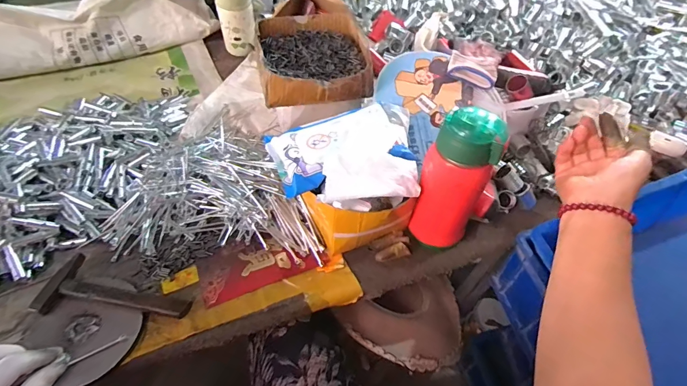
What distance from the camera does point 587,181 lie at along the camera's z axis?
41.6 centimetres

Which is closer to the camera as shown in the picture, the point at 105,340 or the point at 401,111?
the point at 105,340

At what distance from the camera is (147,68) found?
719 mm

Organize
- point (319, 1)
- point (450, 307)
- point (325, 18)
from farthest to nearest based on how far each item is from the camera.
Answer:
point (450, 307) → point (319, 1) → point (325, 18)

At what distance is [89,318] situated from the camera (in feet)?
1.395

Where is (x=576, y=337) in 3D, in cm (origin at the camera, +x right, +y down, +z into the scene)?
(20.8, 13.0, 32.5)

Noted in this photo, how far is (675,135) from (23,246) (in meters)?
1.052

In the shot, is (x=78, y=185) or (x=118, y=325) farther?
(x=78, y=185)

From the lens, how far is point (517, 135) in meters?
0.597

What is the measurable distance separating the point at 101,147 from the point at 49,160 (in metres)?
0.066

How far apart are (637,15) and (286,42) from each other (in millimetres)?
905

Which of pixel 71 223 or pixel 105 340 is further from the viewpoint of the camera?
pixel 71 223

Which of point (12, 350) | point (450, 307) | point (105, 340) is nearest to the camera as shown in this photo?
point (12, 350)

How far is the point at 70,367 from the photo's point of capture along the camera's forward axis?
1.287ft

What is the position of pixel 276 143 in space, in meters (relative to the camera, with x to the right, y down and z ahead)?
(-0.087, -0.065, 0.476)

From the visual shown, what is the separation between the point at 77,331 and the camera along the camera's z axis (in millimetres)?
415

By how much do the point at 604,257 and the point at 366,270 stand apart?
0.877 ft

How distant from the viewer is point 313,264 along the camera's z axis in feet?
1.621

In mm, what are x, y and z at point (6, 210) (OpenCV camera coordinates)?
(-432, 23, 465)

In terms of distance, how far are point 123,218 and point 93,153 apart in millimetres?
125

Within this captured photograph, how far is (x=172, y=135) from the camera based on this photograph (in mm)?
609

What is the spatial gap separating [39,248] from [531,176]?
2.329 feet

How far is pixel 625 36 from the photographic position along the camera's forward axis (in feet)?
2.393
